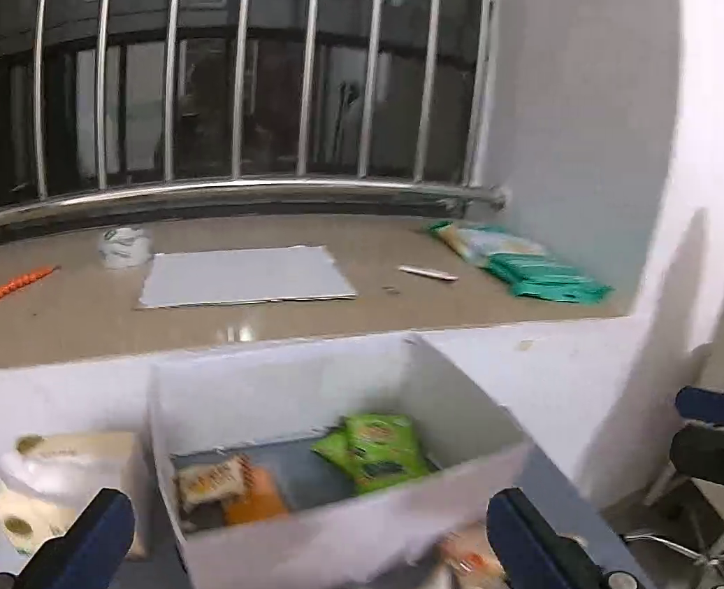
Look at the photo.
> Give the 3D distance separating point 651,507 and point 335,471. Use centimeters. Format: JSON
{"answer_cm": 137.0}
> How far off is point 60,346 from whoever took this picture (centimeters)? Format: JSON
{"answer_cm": 37.3}
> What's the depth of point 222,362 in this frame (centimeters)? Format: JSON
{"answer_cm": 39.7}
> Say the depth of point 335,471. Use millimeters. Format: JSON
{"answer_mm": 419}
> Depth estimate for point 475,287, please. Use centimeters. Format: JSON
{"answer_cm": 65.0}
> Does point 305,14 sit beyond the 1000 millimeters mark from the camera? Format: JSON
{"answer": false}
